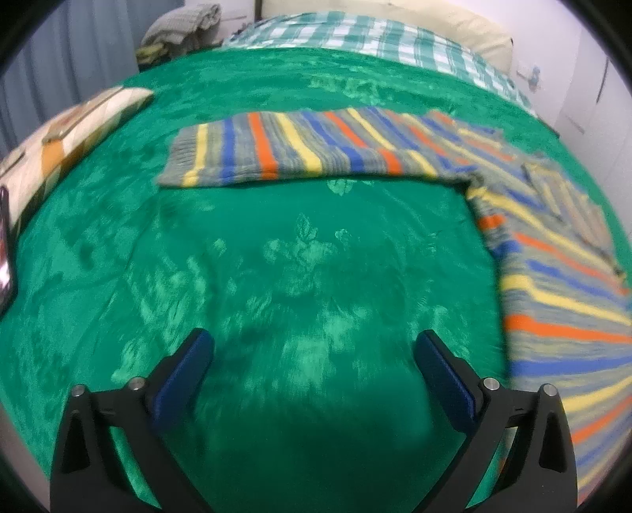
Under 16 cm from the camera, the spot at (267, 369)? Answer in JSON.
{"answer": true}

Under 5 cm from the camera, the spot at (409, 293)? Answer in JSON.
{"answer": false}

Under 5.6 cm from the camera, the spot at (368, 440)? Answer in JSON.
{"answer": false}

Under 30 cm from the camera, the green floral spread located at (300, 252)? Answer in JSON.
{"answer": true}

